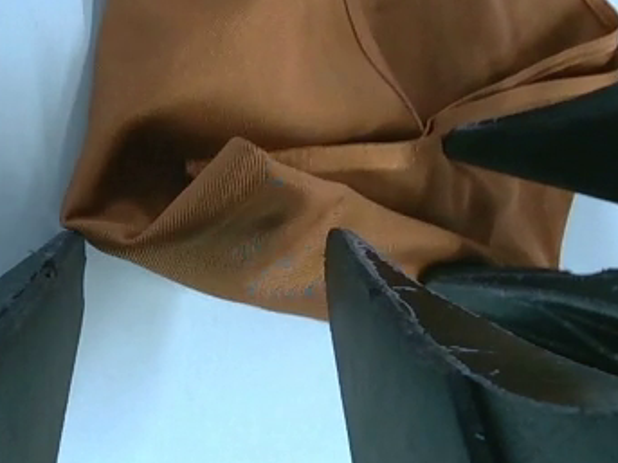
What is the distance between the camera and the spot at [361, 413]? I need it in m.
Roughly 0.129 m.
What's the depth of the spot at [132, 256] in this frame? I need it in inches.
About 5.9 in from the camera.
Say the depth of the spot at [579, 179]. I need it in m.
The spot at [579, 179] sits about 0.250 m away.
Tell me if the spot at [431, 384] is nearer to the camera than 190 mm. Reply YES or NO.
YES.
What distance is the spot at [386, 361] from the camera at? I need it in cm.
The camera is 11.2 cm from the spot at [386, 361].
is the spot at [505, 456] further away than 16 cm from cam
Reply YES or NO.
NO.
